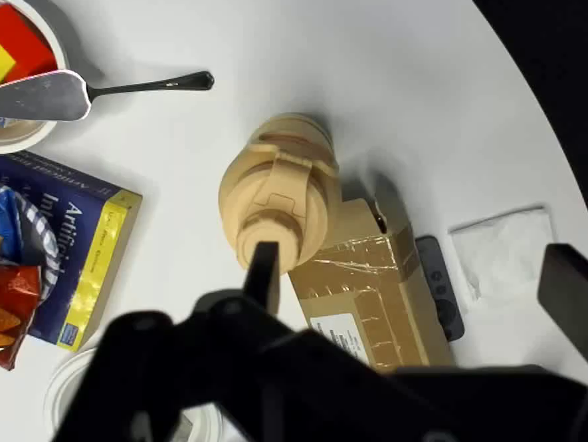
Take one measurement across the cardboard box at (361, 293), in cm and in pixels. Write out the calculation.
True size ~ 13.6 cm
Opposite edges: (304, 312), (423, 273)
Size in pixels = sqrt((423 - 304)**2 + (312 - 273)**2) = 125 px
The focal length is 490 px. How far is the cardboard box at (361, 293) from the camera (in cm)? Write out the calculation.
Depth = focal length * true size / size in pixels = 490 * 13.6 / 125 = 53.3 cm
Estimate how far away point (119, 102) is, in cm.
52.7
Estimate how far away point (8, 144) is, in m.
0.49
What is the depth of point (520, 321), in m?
0.60
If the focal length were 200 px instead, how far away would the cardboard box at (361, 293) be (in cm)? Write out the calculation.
Depth = focal length * true size / size in pixels = 200 * 13.6 / 125 = 21.8 cm
